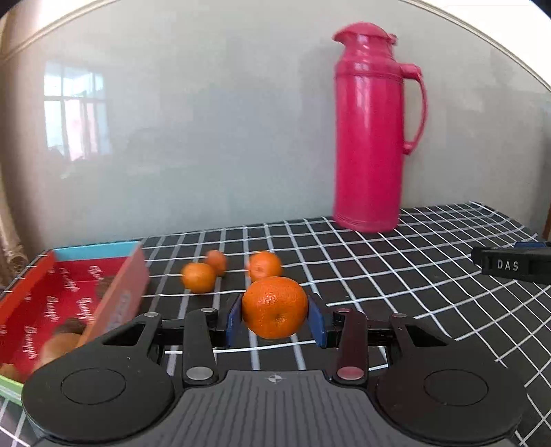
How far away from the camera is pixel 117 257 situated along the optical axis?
12.18 inches

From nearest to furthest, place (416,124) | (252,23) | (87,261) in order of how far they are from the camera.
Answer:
(87,261), (252,23), (416,124)

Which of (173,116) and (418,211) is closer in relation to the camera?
(173,116)

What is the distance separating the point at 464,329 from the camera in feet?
0.694

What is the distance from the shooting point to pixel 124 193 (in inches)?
18.01

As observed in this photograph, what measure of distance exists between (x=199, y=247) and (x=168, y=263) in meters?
0.064

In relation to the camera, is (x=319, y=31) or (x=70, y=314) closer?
(x=70, y=314)

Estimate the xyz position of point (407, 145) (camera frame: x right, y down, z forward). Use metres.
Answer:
(0.235, -0.164, 0.395)

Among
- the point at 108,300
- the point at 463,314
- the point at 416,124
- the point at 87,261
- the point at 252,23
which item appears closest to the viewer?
the point at 108,300

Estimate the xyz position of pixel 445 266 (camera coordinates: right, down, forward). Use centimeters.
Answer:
(25.6, 4.4, 32.5)

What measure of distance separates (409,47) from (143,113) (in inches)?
23.48

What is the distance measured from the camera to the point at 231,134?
1.481 feet

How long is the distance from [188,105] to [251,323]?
1.428 ft

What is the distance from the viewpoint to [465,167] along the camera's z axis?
1.809 ft

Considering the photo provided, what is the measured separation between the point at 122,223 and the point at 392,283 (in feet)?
1.698

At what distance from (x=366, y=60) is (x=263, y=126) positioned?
0.227 metres

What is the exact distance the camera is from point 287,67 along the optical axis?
412mm

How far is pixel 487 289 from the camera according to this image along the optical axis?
0.858 ft

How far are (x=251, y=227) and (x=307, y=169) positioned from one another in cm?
16.2

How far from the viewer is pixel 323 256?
376 millimetres

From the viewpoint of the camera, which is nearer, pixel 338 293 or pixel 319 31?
pixel 338 293

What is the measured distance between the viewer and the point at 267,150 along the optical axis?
1.555 ft

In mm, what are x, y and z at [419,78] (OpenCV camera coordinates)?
(246, -272, 326)
